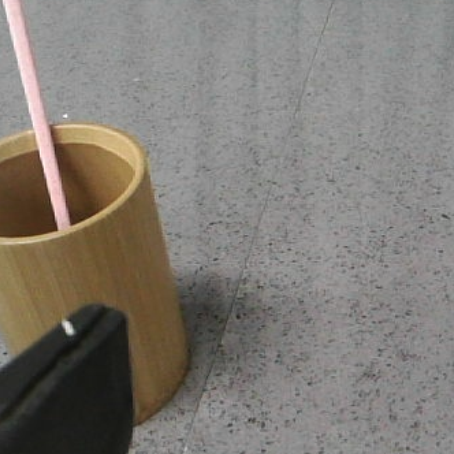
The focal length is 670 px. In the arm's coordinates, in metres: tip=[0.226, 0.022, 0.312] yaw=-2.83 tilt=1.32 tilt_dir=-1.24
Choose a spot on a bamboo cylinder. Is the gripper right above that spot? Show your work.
Bamboo cylinder: pixel (38, 274)
Spot straight below the gripper: below the picture
Error right in the picture ~ -0.119 m
Error up in the picture ~ 0.112 m
Picture right, in the arm's axes = (cos(yaw), sin(yaw)) = (cos(-2.83), sin(-2.83)) = (-0.952, -0.307)
Picture up, in the arm's axes = (-sin(yaw), cos(yaw)) = (0.307, -0.952)
Move = error right * picture right + error up * picture up = -0.119 * (-0.952, -0.307) + 0.112 * (0.307, -0.952) = (0.148, -0.070) m
Goal = tip + move = (0.226, 0.022) + (0.148, -0.070) = (0.374, -0.048) m
Length of the move = sqrt(0.148**2 + (-0.070)**2) = 0.164 m
Lined up (within 0.02 m)? 0.164 >= 0.02, so no
